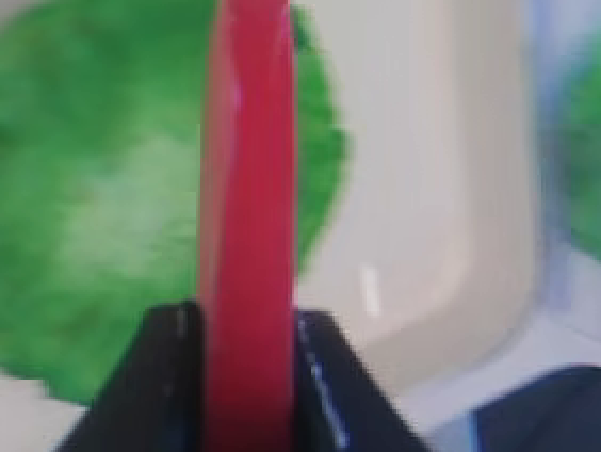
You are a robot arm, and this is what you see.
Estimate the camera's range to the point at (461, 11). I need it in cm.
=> 34.5cm
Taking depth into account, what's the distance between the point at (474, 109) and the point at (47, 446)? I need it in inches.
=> 6.9in
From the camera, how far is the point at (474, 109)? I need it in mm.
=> 360mm
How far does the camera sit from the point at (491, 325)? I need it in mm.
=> 381mm
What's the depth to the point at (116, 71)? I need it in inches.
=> 10.6in
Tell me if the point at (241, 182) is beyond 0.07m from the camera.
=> yes
